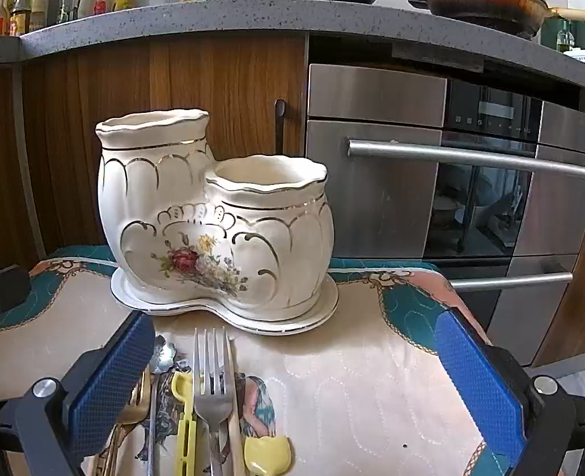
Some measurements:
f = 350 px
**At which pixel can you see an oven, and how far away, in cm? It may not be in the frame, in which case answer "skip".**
(466, 163), 43.6 centimeters

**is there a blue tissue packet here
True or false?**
False

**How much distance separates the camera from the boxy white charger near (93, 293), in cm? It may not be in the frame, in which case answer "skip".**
skip

